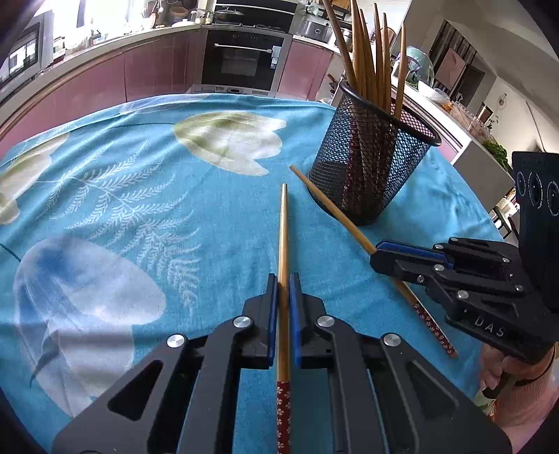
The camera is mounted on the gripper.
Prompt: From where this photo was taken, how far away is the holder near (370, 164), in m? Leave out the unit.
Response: 0.138

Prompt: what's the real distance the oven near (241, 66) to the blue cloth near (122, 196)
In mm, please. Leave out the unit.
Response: 2291

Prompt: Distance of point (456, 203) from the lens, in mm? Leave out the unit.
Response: 273

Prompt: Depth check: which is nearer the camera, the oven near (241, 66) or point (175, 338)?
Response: point (175, 338)

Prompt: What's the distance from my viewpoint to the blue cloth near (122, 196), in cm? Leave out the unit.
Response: 13.7

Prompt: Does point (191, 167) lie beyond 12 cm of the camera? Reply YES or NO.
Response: YES.

